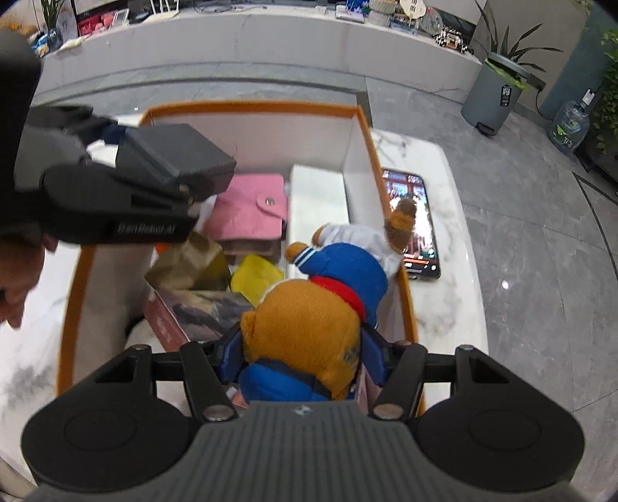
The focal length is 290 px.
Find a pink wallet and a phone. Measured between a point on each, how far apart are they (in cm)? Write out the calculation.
Pink wallet: pixel (252, 209), depth ≈ 27.6 cm
Phone: pixel (421, 262), depth ≈ 29.7 cm
Difference in the image plane ≈ 18.4 cm
Depth difference = 29.7 - 27.6 = 2.1 cm
Straight-line distance = √(difference in the image plane² + depth difference²) = √(18.4² + 2.1²) = 18.5 cm
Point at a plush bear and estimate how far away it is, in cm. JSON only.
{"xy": [301, 337], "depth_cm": 11.2}
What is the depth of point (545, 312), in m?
0.75
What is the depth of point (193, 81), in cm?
114.7
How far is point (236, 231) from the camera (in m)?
0.26
